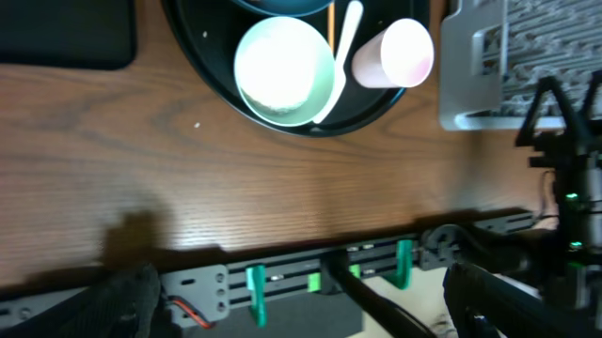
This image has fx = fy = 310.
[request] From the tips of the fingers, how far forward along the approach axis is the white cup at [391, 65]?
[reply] About 31.8cm, forward only.
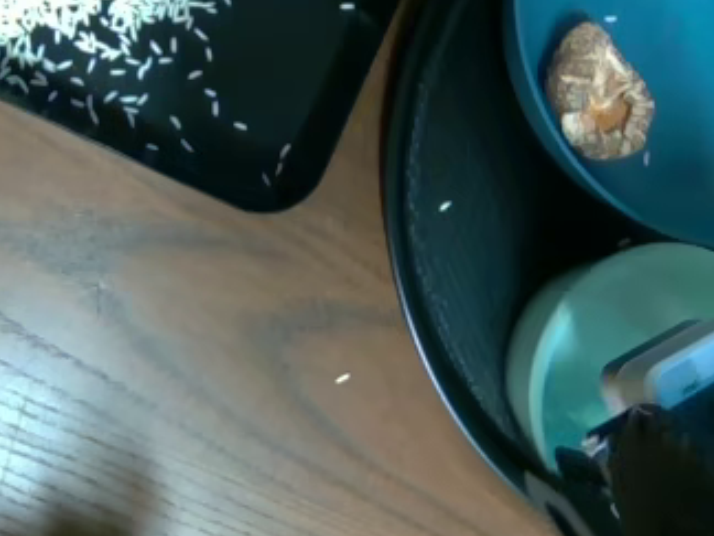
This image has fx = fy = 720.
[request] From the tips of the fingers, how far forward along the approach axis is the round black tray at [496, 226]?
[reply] About 21.9cm, forward only.
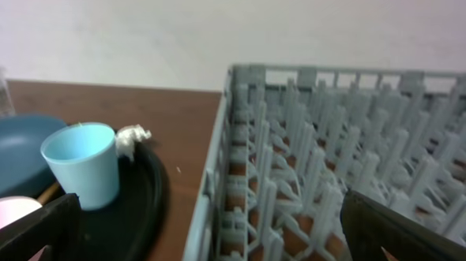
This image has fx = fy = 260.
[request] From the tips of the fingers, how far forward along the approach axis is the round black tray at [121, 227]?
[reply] About 14.1cm, forward only.
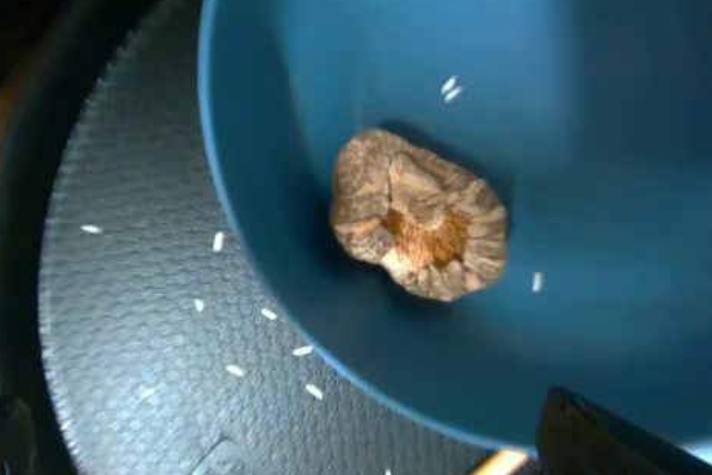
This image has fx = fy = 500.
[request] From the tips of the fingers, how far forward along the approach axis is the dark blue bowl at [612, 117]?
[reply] About 9.8cm, forward only.
